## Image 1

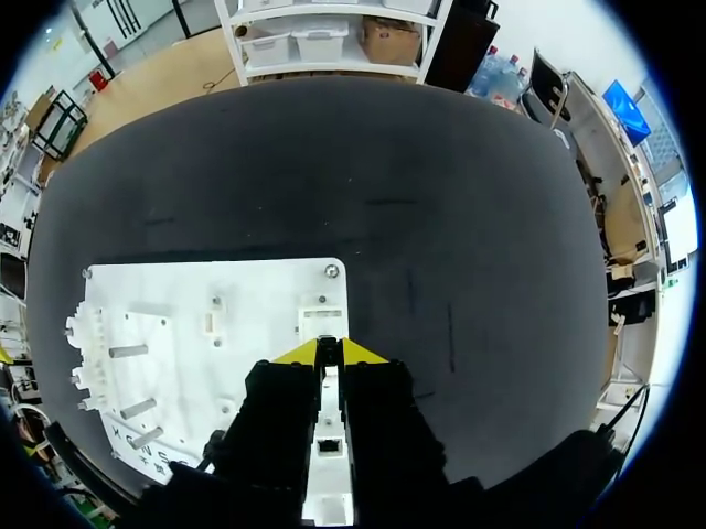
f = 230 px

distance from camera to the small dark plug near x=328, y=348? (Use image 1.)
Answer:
102 mm
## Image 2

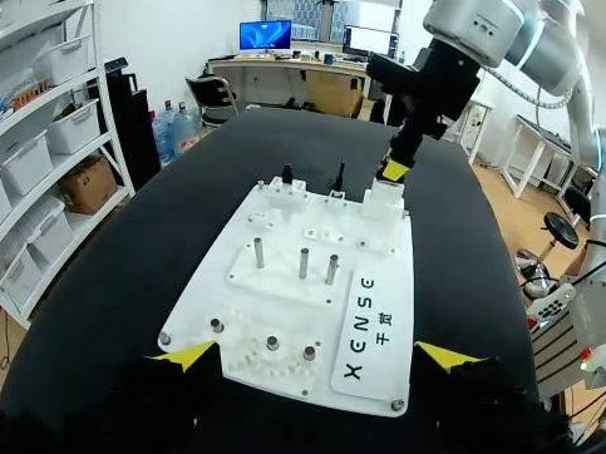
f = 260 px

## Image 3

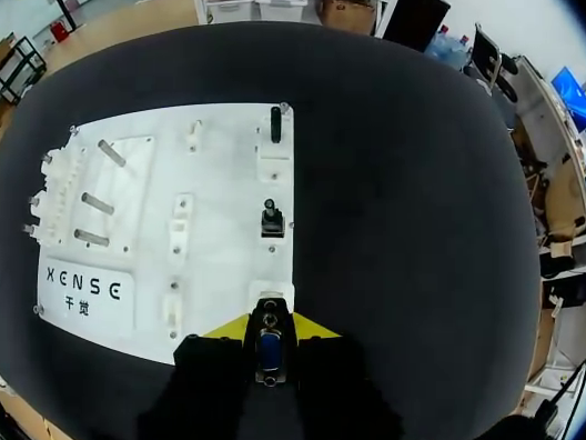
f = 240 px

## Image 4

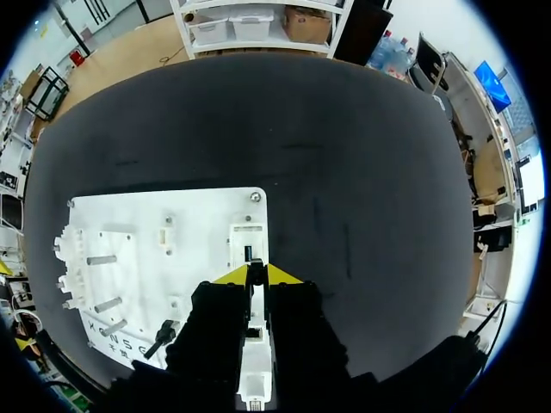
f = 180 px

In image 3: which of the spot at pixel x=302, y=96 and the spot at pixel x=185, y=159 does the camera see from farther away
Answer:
the spot at pixel x=302, y=96
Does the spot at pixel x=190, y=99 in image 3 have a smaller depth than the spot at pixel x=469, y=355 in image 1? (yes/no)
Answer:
no
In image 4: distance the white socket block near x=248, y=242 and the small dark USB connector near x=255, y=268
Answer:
34 mm
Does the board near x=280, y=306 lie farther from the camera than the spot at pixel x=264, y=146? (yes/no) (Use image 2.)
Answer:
no
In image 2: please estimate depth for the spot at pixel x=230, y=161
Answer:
514 mm
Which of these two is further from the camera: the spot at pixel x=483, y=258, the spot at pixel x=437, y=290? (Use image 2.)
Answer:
the spot at pixel x=483, y=258
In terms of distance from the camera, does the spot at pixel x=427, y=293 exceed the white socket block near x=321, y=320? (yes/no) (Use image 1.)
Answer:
yes
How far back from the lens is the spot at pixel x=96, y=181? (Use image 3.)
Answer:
182 mm
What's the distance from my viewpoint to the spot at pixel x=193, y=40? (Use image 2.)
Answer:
1982 mm
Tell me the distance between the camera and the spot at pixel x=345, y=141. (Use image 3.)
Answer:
227 mm
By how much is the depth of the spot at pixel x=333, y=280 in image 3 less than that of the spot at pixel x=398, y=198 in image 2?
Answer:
168 mm
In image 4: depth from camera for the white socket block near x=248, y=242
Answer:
140 mm
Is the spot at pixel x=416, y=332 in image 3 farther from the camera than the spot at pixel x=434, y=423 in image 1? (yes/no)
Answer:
yes
